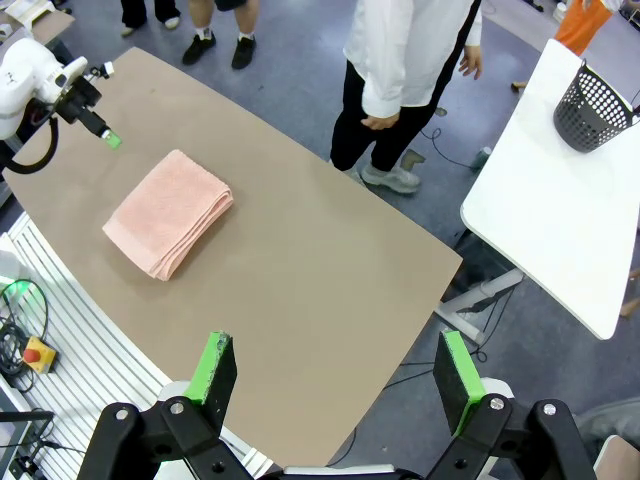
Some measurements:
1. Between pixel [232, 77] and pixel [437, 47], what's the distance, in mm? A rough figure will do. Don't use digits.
one thousand five hundred eighty-six millimetres
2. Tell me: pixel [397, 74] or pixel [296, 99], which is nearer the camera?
pixel [397, 74]
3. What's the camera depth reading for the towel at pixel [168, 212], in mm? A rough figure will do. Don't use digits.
seven hundred fourteen millimetres
